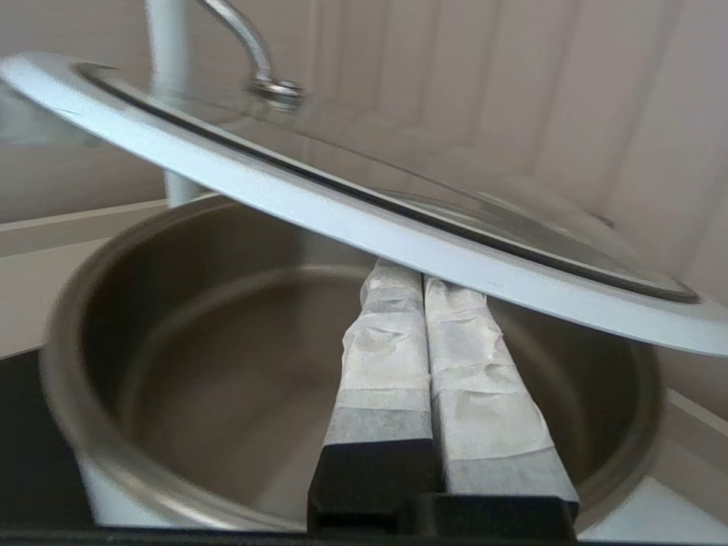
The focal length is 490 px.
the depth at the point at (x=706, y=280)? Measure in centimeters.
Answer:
approx. 34 cm
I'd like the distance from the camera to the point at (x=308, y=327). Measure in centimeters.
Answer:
approx. 38 cm
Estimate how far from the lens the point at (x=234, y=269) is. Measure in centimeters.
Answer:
approx. 37 cm
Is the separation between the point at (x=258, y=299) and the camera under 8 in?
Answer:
no
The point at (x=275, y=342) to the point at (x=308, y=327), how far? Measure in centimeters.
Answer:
approx. 3 cm
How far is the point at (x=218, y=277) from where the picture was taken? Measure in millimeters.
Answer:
approx. 363 mm
